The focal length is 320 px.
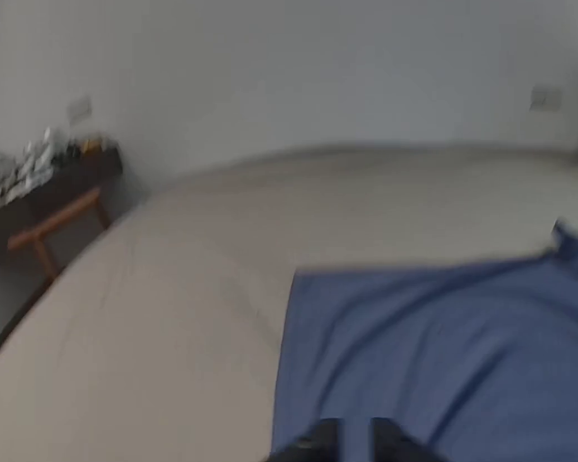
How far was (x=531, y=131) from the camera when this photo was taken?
112.8 cm

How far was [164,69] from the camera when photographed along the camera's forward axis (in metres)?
1.264

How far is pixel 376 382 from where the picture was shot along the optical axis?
30.1cm

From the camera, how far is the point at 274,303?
0.466 m

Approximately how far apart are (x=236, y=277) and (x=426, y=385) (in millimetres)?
370

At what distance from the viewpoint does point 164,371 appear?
38.3 cm

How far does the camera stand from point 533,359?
0.264 m

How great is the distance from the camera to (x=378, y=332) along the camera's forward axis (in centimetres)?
36.8

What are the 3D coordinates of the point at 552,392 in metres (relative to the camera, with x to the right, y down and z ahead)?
(0.271, 0.163, 0.218)

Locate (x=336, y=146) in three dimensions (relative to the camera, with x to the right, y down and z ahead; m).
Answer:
(0.190, -0.363, 1.315)

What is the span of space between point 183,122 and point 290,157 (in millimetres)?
536

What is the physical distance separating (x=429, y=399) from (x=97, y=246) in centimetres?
97.6

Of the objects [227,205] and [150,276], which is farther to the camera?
[227,205]

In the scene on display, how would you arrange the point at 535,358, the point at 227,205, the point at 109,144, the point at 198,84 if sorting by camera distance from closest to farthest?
the point at 535,358 < the point at 227,205 < the point at 198,84 < the point at 109,144

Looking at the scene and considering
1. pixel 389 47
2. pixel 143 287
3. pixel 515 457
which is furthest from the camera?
pixel 389 47

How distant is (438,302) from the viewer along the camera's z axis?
0.391 metres

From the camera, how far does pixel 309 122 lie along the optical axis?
4.274 feet

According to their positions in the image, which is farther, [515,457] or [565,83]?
[565,83]

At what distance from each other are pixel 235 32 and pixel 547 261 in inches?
52.45

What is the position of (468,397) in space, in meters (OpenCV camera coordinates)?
(0.178, 0.167, 0.252)

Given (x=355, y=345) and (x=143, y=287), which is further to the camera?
(x=143, y=287)

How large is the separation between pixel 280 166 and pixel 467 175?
0.653m

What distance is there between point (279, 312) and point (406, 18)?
1237 mm
